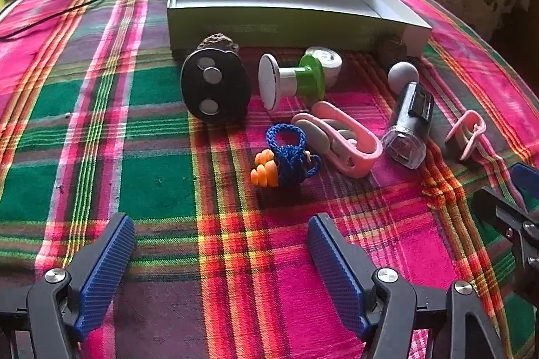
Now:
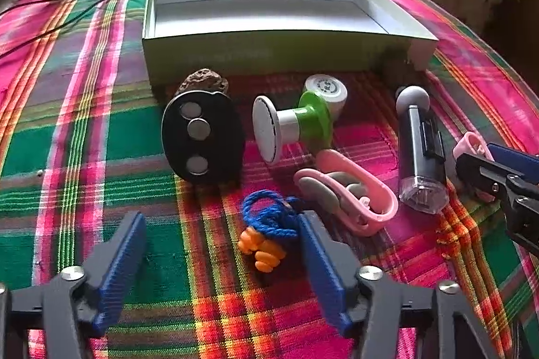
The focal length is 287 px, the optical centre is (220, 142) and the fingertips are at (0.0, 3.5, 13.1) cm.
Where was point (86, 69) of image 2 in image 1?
[112, 37]
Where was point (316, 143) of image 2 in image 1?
[311, 99]
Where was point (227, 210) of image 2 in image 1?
[232, 146]
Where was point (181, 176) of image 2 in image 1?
[195, 116]
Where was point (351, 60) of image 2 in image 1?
[349, 40]
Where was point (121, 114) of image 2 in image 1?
[144, 71]
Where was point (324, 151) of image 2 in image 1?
[318, 102]
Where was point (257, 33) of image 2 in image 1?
[266, 9]
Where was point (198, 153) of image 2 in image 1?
[211, 98]
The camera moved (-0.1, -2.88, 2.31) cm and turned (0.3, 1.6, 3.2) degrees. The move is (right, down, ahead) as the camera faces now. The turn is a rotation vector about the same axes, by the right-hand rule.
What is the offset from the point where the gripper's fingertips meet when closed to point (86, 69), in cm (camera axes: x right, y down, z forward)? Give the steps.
Match in image 1: (112, 37)
Lens distortion: too large to triangulate
Depth ≈ 20.4 cm
Right of the camera ≈ -10.6 cm
Down from the camera ≈ -5.8 cm
Offset = (right, down, depth) - fingertips = (-10.6, -5.8, 20.4) - (0.0, 3.5, 13.1) = (-10.6, -9.3, 7.3) cm
If I closed now, would that point be between the fingertips? no
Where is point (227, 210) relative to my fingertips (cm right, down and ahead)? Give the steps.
Match in image 1: (232, 146)
Lens distortion: small
Without the rotation = (232, 146) rotated by (-0.3, -1.6, -3.2) degrees = (224, 147)
Disparity in y = 147 - 210 = -63 px
Pixels from centre = 147 - 142 = 5 px
Depth = (focal length · move down - pixels from centre · move ahead) / disparity = (287 · (-2.88) - 5 · 2.31) / (-63) = (-826.56 - 11.55) / (-63) = -838.11 / (-63) = 13.3 cm
Right of the camera = (x - centre x) · depth / focal length = (227 - 220) · 13.3 / 287 = 0.3 cm
Down from the camera = (y - centre y) · depth / focal length = (210 - 142) · 13.3 / 287 = 3.2 cm
Offset = (right, down, depth) - fingertips = (0.3, 3.2, 13.3) - (0.0, 3.5, 13.1) = (0.3, -0.3, 0.2) cm
If I closed now, would that point be between the fingertips? yes
